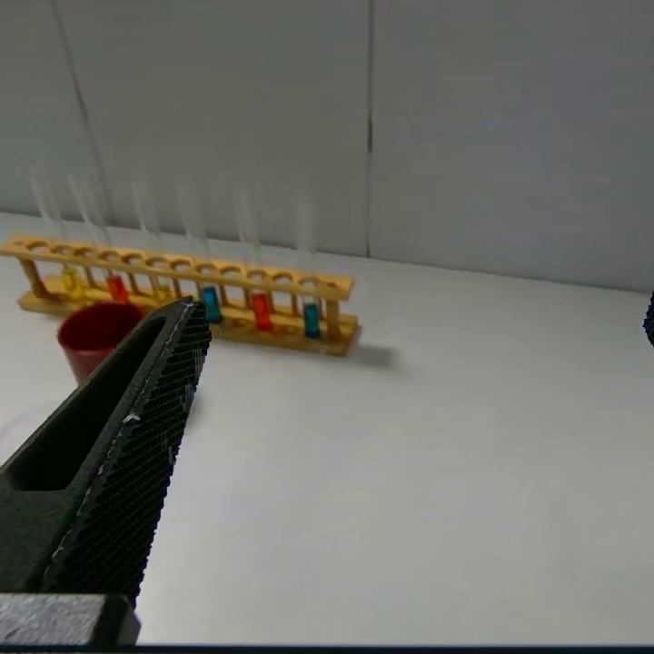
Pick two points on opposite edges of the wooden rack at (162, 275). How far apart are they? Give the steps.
Physical span ≈ 39.5 cm
Opposite edges: (24, 272), (355, 317)
Apparent span = √((355 - 24)² + (317 - 272)²) = 334 px
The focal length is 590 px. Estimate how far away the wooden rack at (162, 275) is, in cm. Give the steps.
Depth = focal length · physical span / apparent span = 590 · 39.5 / 334 = 69.8 cm
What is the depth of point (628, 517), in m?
0.51
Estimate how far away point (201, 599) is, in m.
0.44
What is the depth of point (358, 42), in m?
0.67
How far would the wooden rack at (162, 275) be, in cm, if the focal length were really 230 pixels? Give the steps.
Depth = focal length · physical span / apparent span = 230 · 39.5 / 334 = 27.2 cm
